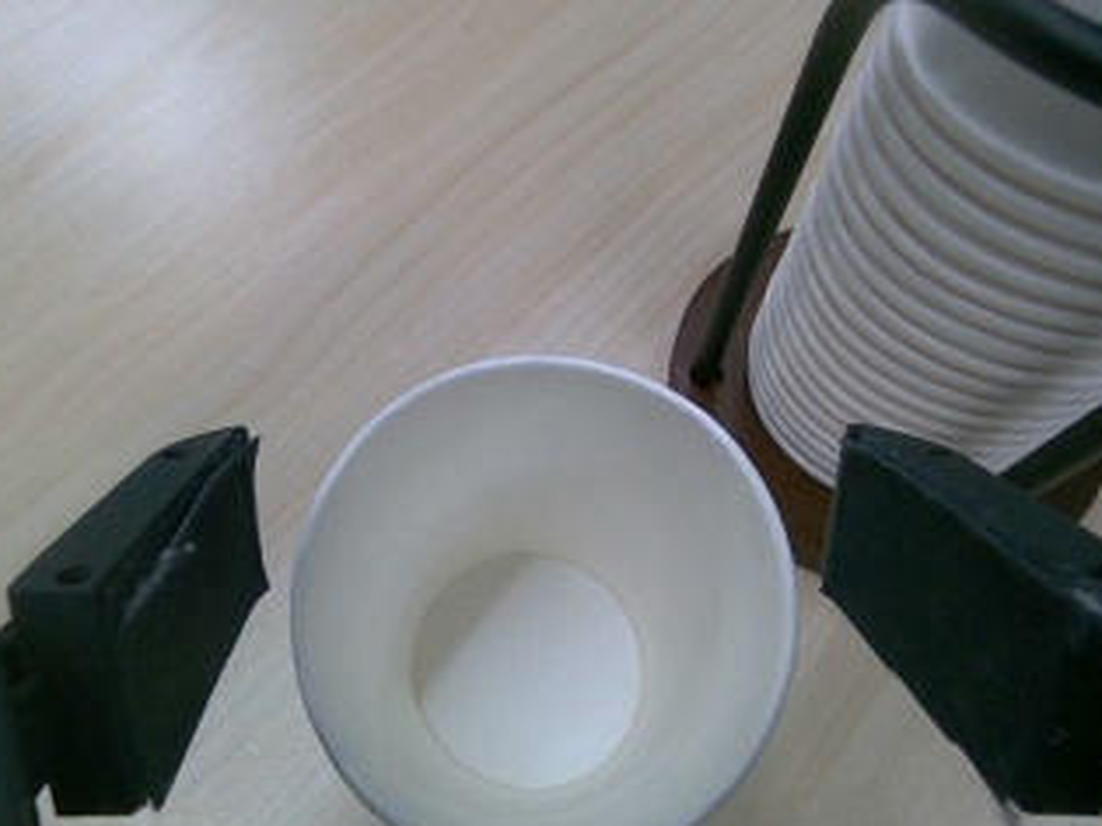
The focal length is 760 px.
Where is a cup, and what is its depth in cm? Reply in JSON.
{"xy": [544, 568], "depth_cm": 18.1}
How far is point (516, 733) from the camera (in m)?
0.169
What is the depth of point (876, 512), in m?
0.087
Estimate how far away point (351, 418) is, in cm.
21.0
